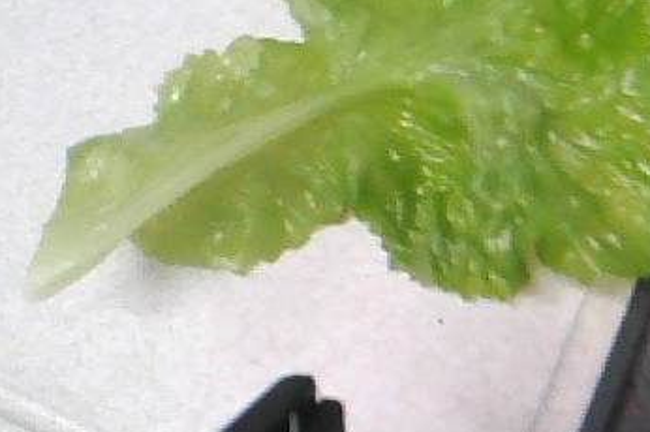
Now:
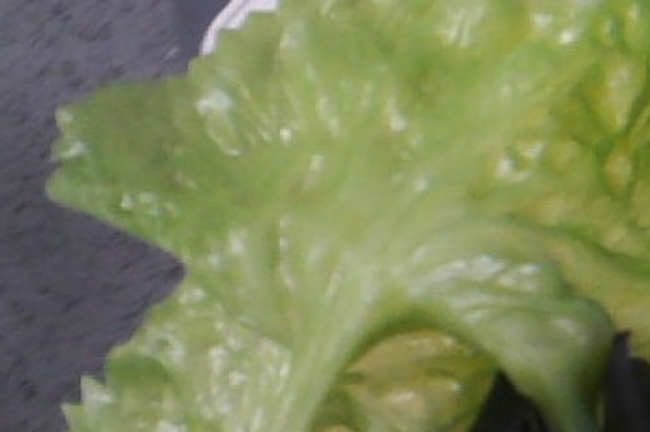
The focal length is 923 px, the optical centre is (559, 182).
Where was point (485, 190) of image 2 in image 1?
moved
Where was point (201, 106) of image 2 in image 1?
moved
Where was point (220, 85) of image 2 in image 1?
moved
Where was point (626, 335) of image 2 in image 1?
moved
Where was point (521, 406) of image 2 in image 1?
on the gripper
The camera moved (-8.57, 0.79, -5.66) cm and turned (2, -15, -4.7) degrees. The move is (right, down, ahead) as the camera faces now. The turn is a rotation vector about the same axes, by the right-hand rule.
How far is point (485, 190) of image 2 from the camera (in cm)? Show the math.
In image 1: it moved, so can't triangulate
Depth by eye ≈ 12.6 cm
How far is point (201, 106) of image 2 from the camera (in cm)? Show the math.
In image 1: it moved, so can't triangulate
Depth by eye ≈ 14.6 cm
